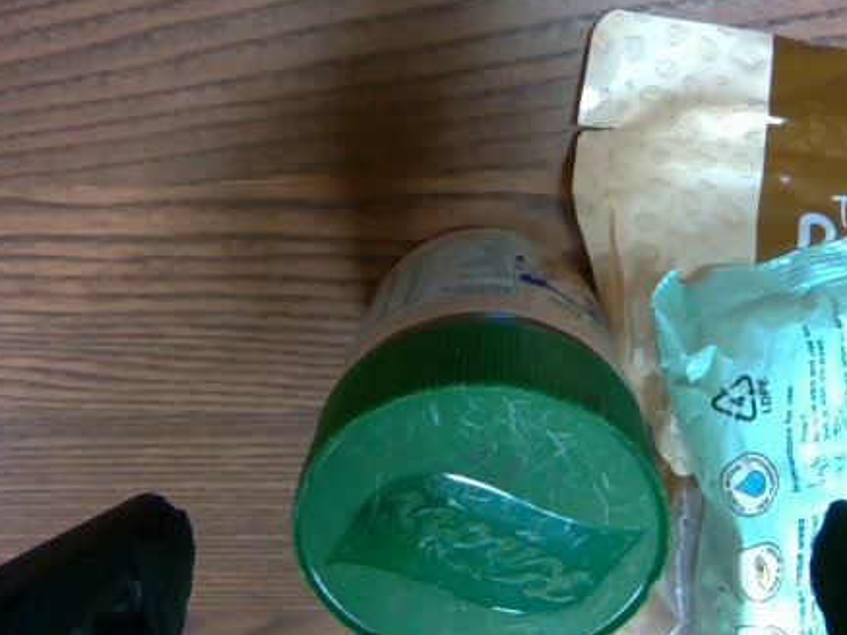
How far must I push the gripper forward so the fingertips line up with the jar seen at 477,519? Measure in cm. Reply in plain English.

Depth-wise, along the approach, the jar seen at 477,519 lies in front of the fingers by 0.9 cm.

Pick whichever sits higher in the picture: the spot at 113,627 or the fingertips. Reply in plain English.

In the picture, the fingertips appear higher than the spot at 113,627.

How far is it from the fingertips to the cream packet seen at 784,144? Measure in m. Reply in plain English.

Distance from the claw tips to the cream packet seen at 784,144 is estimated at 0.111 m.

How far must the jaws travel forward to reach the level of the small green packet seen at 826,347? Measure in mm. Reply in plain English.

Along the gripper's pointing direction, the small green packet seen at 826,347 lies ahead of the fingertips by 40 mm.

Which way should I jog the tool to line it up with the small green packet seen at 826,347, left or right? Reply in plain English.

Relative to the end effector, the small green packet seen at 826,347 falls on the right.

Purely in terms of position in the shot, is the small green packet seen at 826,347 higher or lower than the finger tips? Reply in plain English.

The small green packet seen at 826,347 is higher in the shot.

